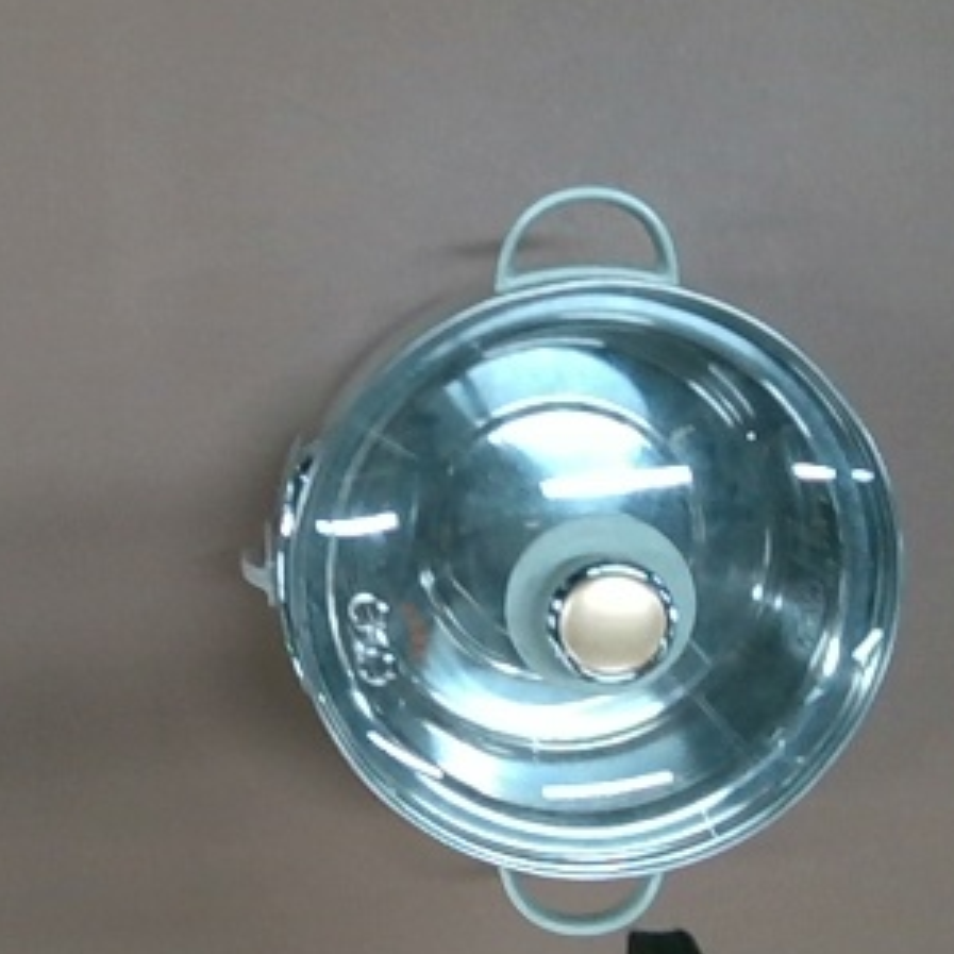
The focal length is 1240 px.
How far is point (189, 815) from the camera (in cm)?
65.0
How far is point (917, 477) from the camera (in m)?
0.607
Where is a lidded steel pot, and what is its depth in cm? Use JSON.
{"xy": [595, 614], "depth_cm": 43.6}
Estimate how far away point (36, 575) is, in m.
0.634
